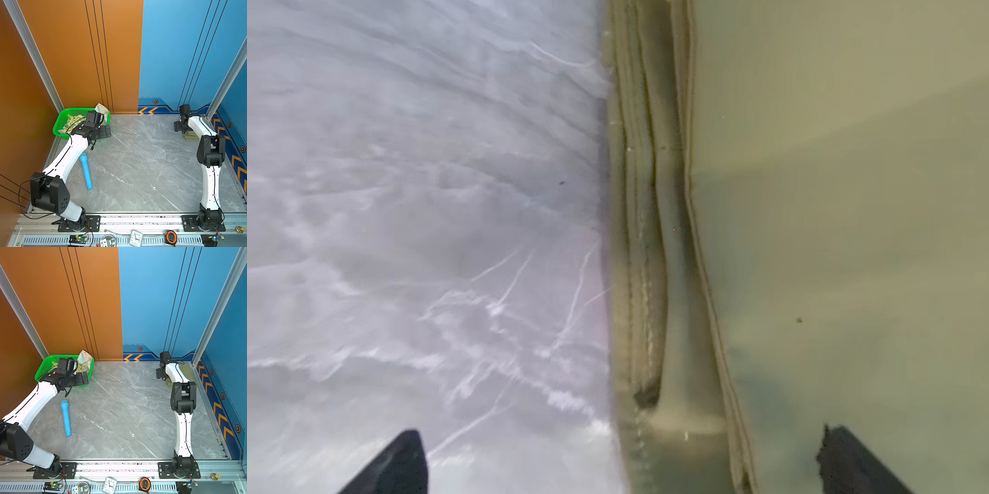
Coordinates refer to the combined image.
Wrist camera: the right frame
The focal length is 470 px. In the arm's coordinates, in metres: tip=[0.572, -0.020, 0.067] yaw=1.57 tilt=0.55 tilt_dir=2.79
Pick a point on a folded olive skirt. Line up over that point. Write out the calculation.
Folded olive skirt: pixel (913, 179)
Where the gripper would land: (594, 374)
Error right in the image ≈ 0.093 m
Error up in the image ≈ 0.056 m
Image right, in the arm's axes = (cos(yaw), sin(yaw)) = (cos(1.57), sin(1.57)) = (0.001, 1.000)
Image up, in the arm's axes = (-sin(yaw), cos(yaw)) = (-1.000, 0.001)
Move = error right · image right + error up · image up = 0.093 · (0.001, 1.000) + 0.056 · (-1.000, 0.001) = (-0.056, 0.093) m
Goal = tip + move = (0.572, -0.020) + (-0.056, 0.093) = (0.516, 0.073) m
Distance to move = √((-0.056)² + 0.093²) = 0.109 m
Lined up already (within 0.02 m)? 0.109 ≥ 0.02, so no
